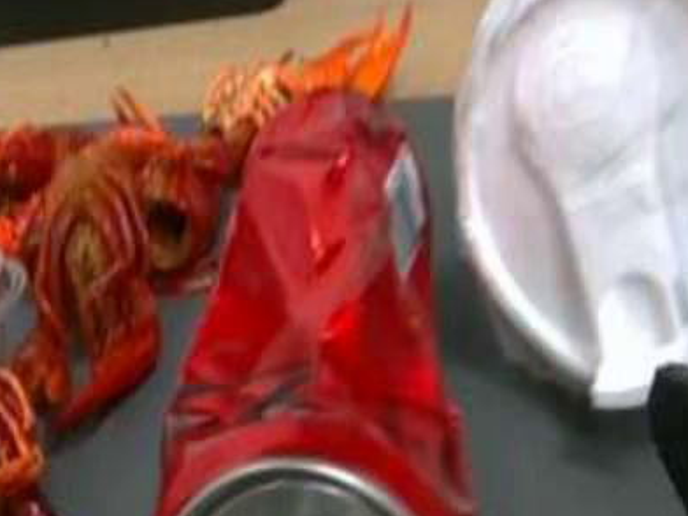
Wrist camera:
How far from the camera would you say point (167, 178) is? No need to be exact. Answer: 30 centimeters.
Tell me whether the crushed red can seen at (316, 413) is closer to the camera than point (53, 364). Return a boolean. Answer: True
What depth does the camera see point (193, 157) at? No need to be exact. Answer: 32 centimeters.
